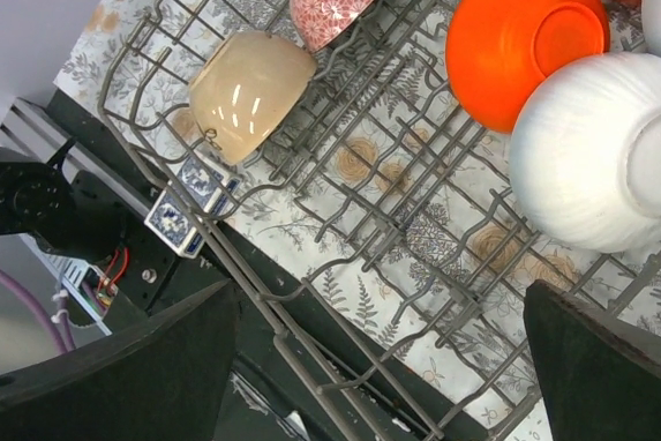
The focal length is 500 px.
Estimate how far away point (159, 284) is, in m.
0.481
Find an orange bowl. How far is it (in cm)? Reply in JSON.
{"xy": [530, 24], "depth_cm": 28.6}
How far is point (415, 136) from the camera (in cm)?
40.5
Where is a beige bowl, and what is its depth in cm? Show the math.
Location: (247, 86)
Edges: (206, 138), (286, 39)
Span in pixels = √((286 − 206)² + (138 − 39)²) = 127 px
Actual span ≈ 9.8 cm
Distance = focal length × actual span ÷ span in pixels = 500 × 9.8 ÷ 127 = 38.6 cm
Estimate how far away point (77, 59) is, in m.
0.633
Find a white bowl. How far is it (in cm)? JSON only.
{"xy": [614, 161], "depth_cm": 24.6}
